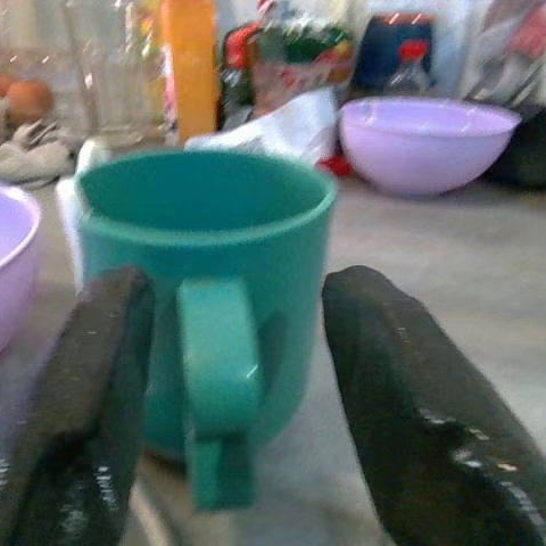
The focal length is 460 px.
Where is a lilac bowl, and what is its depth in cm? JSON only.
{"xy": [416, 147], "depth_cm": 35.1}
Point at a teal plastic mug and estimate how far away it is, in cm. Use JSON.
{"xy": [247, 247], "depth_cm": 10.8}
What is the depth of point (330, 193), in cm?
14.7
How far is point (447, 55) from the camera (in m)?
0.444
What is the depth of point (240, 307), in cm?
10.6
